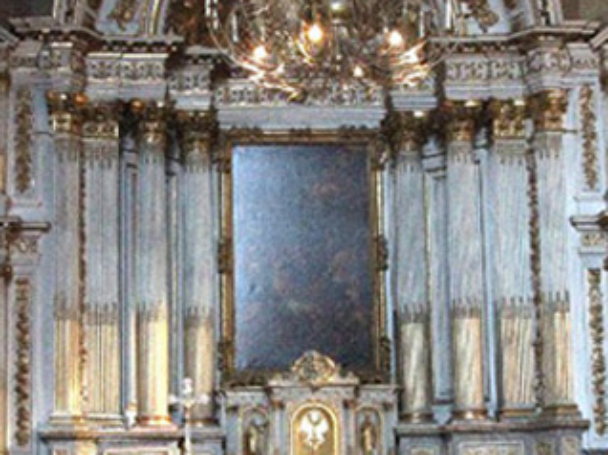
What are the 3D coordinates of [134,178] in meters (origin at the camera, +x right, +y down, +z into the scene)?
(-1.73, -0.50, 17.37)

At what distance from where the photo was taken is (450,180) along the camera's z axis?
57.2 feet

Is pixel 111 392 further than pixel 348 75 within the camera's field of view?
Yes

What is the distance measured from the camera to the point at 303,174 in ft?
58.5

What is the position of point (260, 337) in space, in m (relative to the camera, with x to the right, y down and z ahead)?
(-0.44, 1.13, 17.49)

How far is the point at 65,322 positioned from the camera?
54.7 feet

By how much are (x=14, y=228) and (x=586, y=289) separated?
18.8 feet

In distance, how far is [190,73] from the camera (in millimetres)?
17537

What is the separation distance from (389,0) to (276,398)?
568 cm

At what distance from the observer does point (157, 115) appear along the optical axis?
17.1 meters

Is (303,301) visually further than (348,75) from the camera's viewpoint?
Yes

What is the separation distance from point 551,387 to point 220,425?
131 inches

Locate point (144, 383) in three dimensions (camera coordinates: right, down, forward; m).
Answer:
(-1.58, 1.55, 16.88)

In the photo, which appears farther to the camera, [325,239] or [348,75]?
[325,239]

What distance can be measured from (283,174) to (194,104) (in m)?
1.21

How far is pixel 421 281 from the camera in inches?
691

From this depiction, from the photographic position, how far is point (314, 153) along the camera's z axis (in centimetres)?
1790

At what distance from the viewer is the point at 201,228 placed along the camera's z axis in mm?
17513

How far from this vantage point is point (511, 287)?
17.1m

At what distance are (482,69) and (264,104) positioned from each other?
2295 mm

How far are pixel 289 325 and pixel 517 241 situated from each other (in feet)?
8.13
